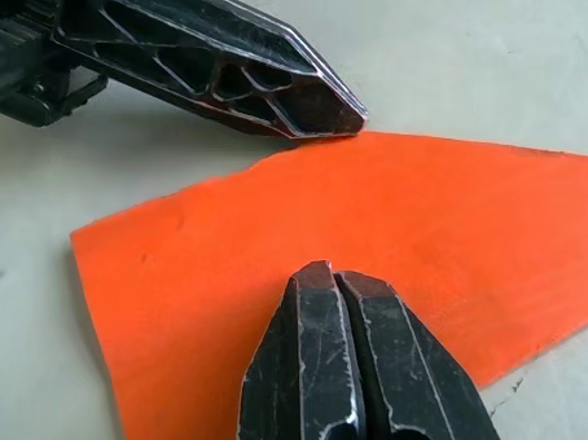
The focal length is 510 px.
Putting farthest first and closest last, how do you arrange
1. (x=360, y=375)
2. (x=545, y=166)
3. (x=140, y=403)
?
(x=545, y=166)
(x=140, y=403)
(x=360, y=375)

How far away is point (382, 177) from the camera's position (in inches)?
4.87

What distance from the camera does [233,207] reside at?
0.119 metres

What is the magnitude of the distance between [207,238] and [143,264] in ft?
0.049

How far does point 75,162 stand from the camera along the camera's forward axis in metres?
0.136

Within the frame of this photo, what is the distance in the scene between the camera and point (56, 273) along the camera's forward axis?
4.63 inches

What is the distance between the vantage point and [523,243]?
4.14 inches

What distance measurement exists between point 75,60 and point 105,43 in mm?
10

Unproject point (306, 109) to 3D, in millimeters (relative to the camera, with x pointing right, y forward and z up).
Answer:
(3, 129, 28)

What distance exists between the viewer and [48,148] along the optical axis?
140mm

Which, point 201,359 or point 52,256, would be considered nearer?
point 201,359

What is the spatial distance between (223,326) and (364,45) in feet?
0.319

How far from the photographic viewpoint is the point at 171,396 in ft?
0.311

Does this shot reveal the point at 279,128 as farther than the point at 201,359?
Yes

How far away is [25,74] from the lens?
0.117 metres

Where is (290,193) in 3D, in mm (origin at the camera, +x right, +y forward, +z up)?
(-1, 122, 6)

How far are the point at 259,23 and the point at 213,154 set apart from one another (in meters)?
0.037

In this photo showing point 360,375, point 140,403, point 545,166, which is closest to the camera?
point 360,375

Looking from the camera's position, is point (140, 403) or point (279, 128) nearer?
point (140, 403)

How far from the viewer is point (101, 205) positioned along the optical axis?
5.04 inches

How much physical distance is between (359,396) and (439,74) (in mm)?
107

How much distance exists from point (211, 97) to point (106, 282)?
5.0cm

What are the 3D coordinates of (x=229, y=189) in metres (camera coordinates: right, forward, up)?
(-0.016, 0.125, 0.007)
